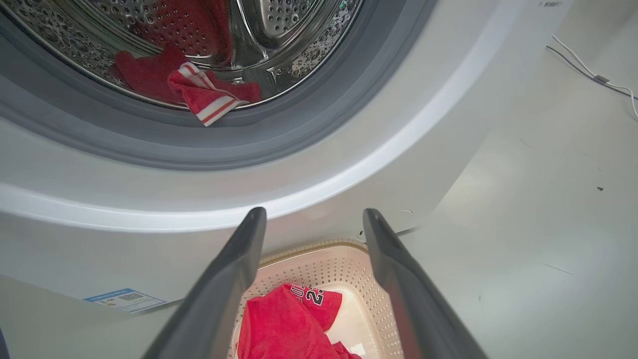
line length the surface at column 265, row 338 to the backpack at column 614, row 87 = No backpack visible.
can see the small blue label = Yes.
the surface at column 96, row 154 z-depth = 0.172 m.
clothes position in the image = column 200, row 94
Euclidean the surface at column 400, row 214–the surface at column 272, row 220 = 0.195 m.
